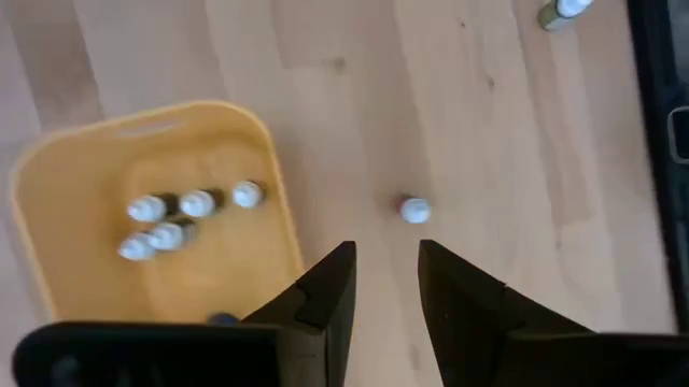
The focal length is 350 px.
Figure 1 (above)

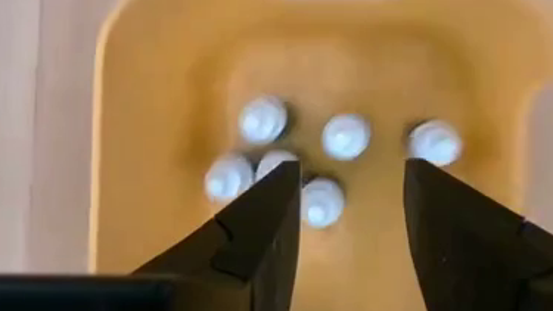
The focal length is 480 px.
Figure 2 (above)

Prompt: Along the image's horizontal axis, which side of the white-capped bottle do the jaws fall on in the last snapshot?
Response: left

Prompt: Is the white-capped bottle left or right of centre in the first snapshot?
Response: left

